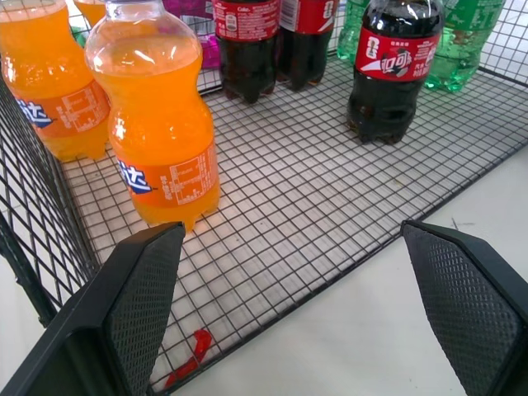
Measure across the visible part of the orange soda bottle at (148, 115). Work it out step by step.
Physical size ≈ 5.7 cm
Endpoints: (109, 122), (207, 106)
Apparent size = √((207 - 109)² + (122 - 106)²) = 99 px
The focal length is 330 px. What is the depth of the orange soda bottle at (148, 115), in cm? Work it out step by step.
Depth = focal length · physical size / apparent size = 330 · 5.7 / 99 = 19.0 cm
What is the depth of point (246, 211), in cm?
25.0
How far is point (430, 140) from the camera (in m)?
0.310
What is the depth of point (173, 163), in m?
0.190
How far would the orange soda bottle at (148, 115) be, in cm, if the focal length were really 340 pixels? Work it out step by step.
Depth = focal length · physical size / apparent size = 340 · 5.7 / 99 = 19.6 cm
